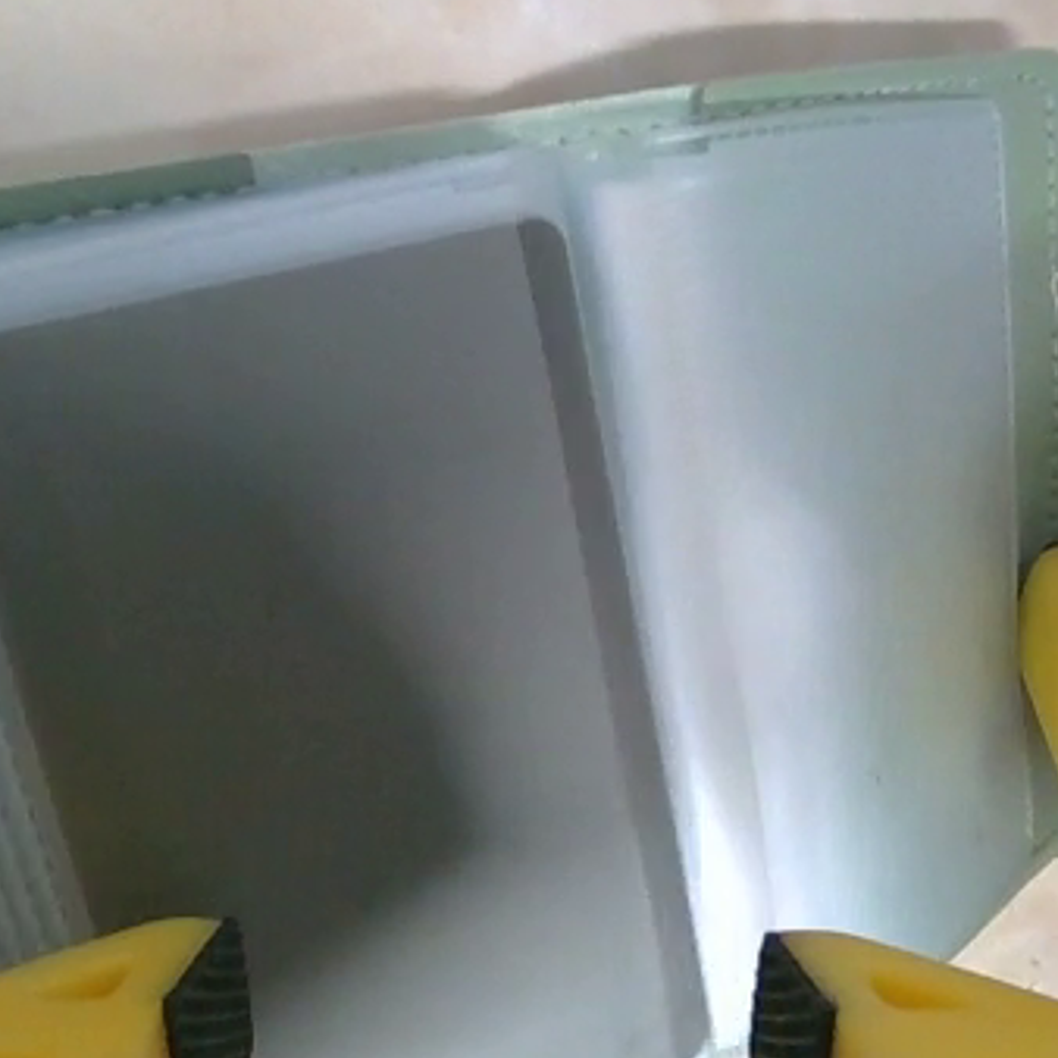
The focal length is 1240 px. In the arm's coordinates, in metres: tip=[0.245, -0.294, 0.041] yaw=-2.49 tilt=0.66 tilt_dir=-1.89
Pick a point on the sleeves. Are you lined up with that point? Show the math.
Sleeves: at (827, 496)
Spot straight below the gripper: (390, 903)
Gap right in the picture ≈ 0.052 m
Gap up in the picture ≈ 0.035 m
Picture right, in the arm's axes = (cos(yaw), sin(yaw)) = (cos(-2.49), sin(-2.49)) = (-0.795, -0.606)
Picture up, in the arm's axes = (-sin(yaw), cos(yaw)) = (0.606, -0.795)
Move = gap right × picture right + gap up × picture up = 0.052 × (-0.795, -0.606) + 0.035 × (0.606, -0.795) = (-0.020, -0.059) m
Target = tip + move = (0.245, -0.294) + (-0.020, -0.059) = (0.225, -0.353) m
Distance to move = √((-0.020)² + (-0.059)²) = 0.062 m
Lined up (within 0.02 m)? 0.062 ≥ 0.02, so no
